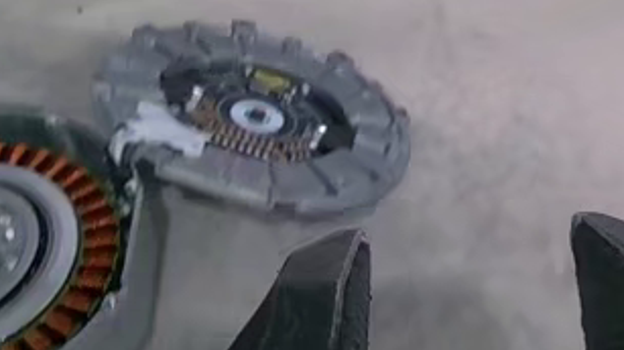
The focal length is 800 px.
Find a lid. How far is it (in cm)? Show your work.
Location: (248, 119)
Edges: (101, 69), (405, 165)
Apparent size = sqrt((405 - 101)^2 + (165 - 69)^2) = 319 px
Physical size ≈ 8.0 cm
Distance = focal length * physical size / apparent size = 800 * 8.0 / 319 = 20.1 cm
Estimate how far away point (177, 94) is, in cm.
20.6
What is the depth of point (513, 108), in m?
0.24
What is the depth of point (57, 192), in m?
0.17
